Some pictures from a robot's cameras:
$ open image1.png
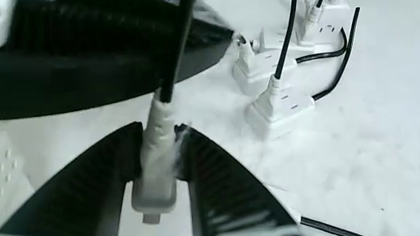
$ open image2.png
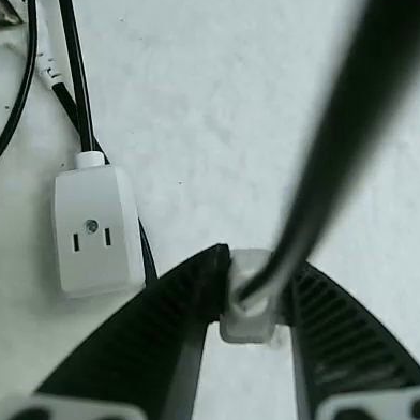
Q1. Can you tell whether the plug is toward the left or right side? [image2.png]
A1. left

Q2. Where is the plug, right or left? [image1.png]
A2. right

